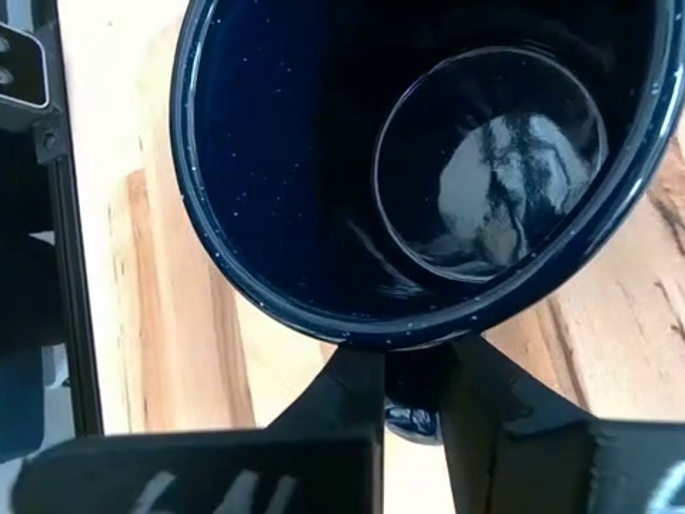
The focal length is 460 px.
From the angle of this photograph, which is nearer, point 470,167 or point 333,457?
point 333,457

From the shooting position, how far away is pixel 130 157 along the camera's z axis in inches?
9.98

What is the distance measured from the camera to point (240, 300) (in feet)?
0.707

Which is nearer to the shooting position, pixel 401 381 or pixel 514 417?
pixel 514 417

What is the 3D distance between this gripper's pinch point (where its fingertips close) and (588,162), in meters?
0.070

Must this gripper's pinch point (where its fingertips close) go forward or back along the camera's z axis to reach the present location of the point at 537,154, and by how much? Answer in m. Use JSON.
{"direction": "forward", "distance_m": 0.022}

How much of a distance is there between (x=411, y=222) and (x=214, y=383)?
0.131m

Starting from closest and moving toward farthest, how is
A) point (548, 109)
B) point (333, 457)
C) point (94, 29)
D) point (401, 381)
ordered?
point (333, 457)
point (401, 381)
point (548, 109)
point (94, 29)

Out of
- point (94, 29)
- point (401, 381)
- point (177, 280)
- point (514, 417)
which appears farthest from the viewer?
point (94, 29)

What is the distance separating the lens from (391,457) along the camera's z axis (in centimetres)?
17.7

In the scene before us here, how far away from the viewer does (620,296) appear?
145 mm

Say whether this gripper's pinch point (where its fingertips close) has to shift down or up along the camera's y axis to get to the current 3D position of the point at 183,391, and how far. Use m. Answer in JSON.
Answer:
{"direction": "down", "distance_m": 0.047}

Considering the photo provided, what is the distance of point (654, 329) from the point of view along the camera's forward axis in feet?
0.459

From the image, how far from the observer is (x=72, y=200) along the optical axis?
0.889 feet

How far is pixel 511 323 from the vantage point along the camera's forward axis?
6.30 inches

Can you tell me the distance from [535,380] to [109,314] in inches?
9.46

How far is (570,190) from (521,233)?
1.8 cm

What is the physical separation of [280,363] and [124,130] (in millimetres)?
157

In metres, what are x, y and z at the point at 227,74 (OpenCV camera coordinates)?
(-0.028, -0.044, 0.113)

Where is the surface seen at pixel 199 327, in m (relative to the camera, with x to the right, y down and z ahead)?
(-0.068, 0.034, 0.225)

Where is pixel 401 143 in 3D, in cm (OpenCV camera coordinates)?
(1.9, -3.6, 14.6)

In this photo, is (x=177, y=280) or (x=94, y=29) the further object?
(x=94, y=29)

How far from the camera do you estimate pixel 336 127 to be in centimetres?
13.8

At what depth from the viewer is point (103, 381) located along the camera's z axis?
25.2 centimetres

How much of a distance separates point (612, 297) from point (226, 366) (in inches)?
6.43

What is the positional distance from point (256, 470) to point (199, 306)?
0.202m

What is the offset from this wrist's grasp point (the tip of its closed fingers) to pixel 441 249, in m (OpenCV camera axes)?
(0.013, -0.021, 0.031)
